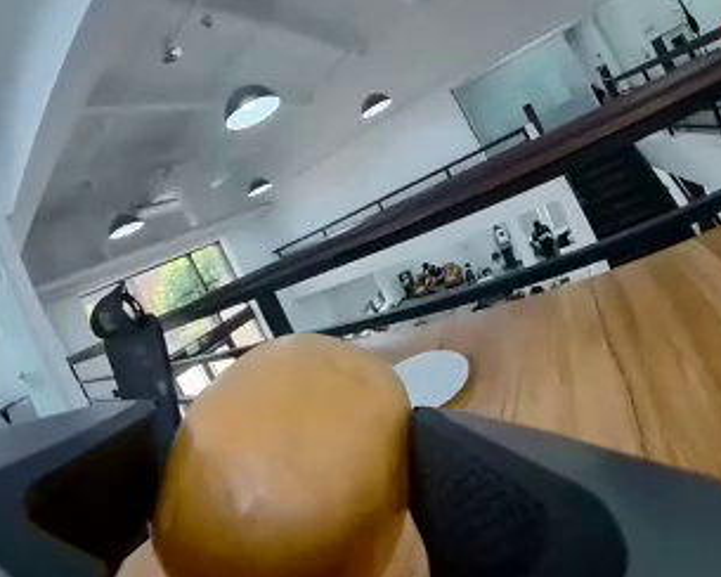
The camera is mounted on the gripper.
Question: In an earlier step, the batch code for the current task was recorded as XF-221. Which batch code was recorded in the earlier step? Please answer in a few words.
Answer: XF-221

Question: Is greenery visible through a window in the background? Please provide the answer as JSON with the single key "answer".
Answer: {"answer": "yes"}

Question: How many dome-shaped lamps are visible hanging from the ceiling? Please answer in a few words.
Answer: Four lamps

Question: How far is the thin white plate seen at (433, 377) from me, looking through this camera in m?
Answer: 0.58

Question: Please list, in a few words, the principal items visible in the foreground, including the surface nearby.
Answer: Dark gripper jaws, rounded golden-brown object, flat white disc, wooden surface

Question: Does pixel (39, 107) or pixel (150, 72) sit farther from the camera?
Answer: pixel (150, 72)

